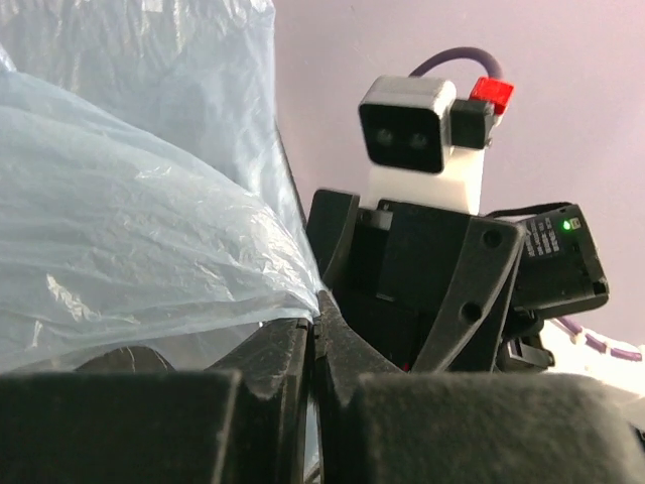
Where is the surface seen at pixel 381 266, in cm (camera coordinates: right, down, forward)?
(2.9, 1.2, 21.7)

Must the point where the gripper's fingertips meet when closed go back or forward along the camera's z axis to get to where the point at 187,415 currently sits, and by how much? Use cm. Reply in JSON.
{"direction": "back", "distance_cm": 11.8}

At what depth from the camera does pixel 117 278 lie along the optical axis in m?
0.141

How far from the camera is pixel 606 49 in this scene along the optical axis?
579mm

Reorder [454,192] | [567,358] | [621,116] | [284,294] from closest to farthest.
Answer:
1. [284,294]
2. [454,192]
3. [567,358]
4. [621,116]

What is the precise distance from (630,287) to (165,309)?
75.6 cm

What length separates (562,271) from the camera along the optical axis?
24.3cm

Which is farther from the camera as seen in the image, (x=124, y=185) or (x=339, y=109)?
(x=339, y=109)

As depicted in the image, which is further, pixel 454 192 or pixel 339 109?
pixel 339 109

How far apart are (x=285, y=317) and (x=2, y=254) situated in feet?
0.334

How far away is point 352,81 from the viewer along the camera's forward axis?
0.667 metres

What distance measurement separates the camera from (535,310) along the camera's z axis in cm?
28.0

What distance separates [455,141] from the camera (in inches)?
8.09

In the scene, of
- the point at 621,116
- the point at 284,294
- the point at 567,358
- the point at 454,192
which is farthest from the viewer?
the point at 621,116

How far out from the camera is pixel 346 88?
67.3cm

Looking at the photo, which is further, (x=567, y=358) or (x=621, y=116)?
(x=621, y=116)

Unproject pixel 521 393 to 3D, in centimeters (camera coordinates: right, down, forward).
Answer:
(1.5, 1.2, 3.3)

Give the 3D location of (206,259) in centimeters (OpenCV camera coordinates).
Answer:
(-3.7, 0.6, 13.7)

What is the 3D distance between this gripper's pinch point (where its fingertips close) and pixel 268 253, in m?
0.024

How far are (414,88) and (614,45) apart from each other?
0.541 metres

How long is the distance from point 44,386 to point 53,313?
0.127 m

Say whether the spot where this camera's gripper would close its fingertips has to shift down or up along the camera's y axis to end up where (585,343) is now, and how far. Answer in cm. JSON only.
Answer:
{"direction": "down", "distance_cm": 6.3}

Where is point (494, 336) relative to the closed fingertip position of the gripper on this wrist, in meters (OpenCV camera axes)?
(0.078, 0.021, 0.038)

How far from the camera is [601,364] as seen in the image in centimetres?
34.9

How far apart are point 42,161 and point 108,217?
0.031 metres

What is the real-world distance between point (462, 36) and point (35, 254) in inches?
24.68

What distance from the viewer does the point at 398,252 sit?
21.2 centimetres
